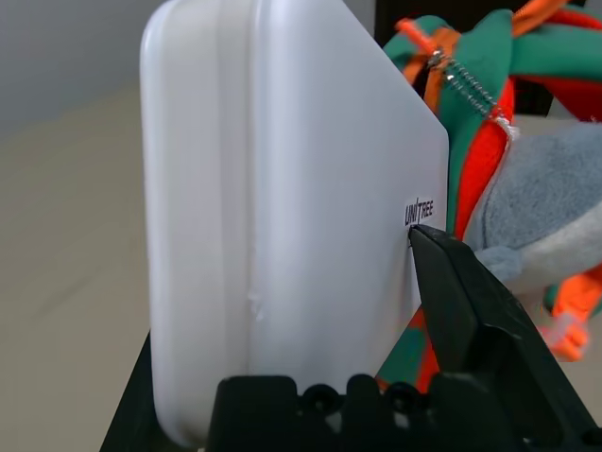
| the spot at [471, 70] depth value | 20cm |
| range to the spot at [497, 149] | 20cm |
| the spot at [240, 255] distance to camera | 7cm |
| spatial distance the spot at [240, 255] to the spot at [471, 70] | 19cm |
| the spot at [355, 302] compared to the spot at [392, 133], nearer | The spot at [355, 302] |
